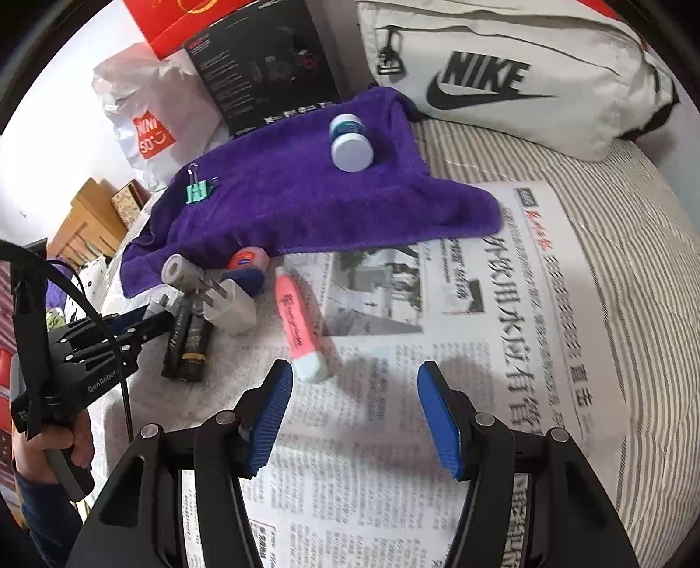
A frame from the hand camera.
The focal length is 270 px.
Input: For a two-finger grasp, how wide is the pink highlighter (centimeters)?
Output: about 1.8 centimetres
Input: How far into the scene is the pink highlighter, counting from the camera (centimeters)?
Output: about 15.5 centimetres
